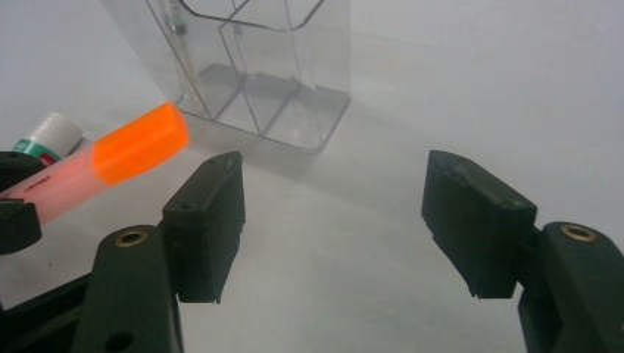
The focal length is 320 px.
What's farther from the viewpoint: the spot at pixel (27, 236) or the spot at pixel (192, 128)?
the spot at pixel (192, 128)
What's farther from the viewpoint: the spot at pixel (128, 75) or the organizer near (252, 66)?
the spot at pixel (128, 75)
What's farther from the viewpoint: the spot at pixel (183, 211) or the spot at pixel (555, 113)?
the spot at pixel (555, 113)
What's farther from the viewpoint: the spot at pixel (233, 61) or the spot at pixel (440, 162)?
the spot at pixel (233, 61)
